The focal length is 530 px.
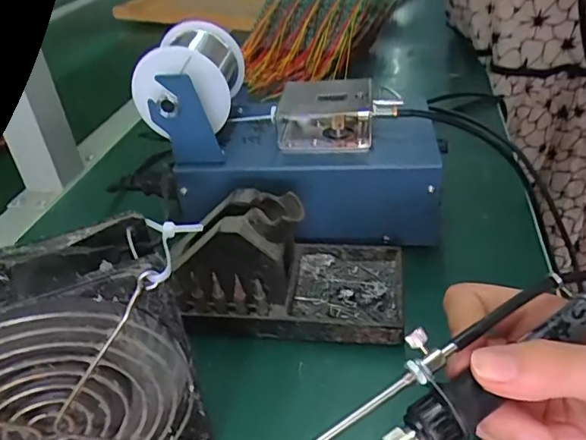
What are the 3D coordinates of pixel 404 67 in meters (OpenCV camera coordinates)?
(0.154, -0.209, 0.728)

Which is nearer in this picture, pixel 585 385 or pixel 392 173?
pixel 585 385

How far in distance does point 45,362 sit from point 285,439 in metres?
0.136

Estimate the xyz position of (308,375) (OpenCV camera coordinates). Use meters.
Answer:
(0.009, 0.087, 0.294)

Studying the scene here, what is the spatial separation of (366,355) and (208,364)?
91 mm

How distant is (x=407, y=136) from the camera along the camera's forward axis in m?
0.361

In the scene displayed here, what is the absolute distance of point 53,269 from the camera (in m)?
0.201

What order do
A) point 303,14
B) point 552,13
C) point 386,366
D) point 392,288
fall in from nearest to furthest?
point 386,366 < point 392,288 < point 552,13 < point 303,14

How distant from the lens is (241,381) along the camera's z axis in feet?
0.965

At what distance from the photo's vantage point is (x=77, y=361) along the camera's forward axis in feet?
0.644

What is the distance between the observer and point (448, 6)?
75.8cm

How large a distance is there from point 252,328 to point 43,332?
0.150m

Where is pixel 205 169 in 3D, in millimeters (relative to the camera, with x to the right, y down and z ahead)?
(-59, -34, 356)

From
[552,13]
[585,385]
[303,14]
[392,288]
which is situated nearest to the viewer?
[585,385]

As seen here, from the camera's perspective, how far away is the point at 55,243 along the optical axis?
0.206m

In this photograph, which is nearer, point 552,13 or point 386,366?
point 386,366

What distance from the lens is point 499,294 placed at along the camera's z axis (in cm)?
23.0

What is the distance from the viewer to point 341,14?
704mm

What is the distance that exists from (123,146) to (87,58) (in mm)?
748

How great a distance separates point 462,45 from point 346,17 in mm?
166

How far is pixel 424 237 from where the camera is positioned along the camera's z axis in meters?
0.368

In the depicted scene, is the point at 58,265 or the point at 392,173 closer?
the point at 58,265

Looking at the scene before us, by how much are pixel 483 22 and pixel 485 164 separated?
30.2 centimetres
